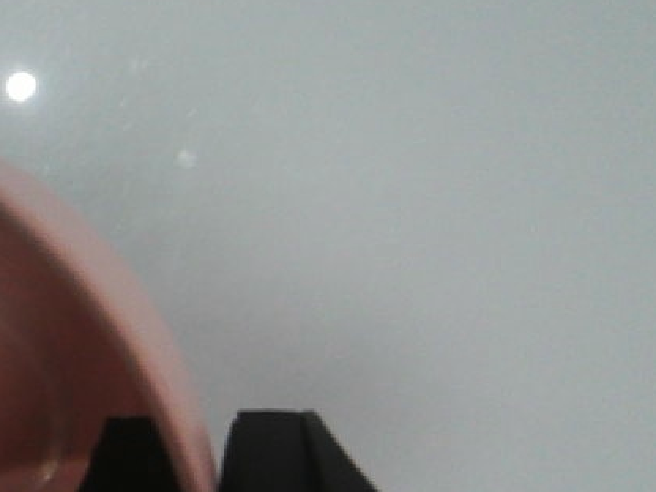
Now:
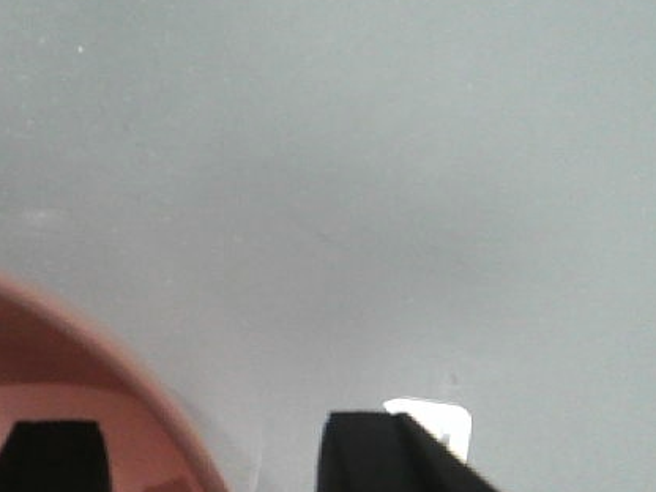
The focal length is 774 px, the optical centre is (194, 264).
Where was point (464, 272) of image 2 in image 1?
[303, 391]
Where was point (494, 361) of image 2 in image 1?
hidden
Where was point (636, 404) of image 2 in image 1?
[447, 468]
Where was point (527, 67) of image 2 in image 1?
[313, 249]
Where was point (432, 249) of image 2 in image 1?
[278, 379]
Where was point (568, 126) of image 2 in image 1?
[349, 282]
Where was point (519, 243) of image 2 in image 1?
[336, 364]
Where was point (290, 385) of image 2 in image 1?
out of view
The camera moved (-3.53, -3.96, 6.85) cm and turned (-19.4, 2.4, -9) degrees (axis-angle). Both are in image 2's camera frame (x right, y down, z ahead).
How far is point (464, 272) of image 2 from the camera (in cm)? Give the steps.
Match in image 1: (303, 391)
Lens distortion: small
With the camera's turn undone = (303, 391) rotated by (19.4, -2.4, 9) degrees = (269, 140)
Parallax in x = 269 - 464 = -195 px
Pixels from centre = 269 - 194 = 75 px
Depth = (focal length * move right - pixels from centre * move ahead) / parallax = (774 * (-3.53) - 75 * 6.85) / (-195) = (-2732.22 - 513.75) / (-195) = -3245.97 / (-195) = 16.6 cm
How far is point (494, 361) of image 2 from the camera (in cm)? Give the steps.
Match in image 1: hidden, so can't triangulate
Depth ≈ 17.0 cm
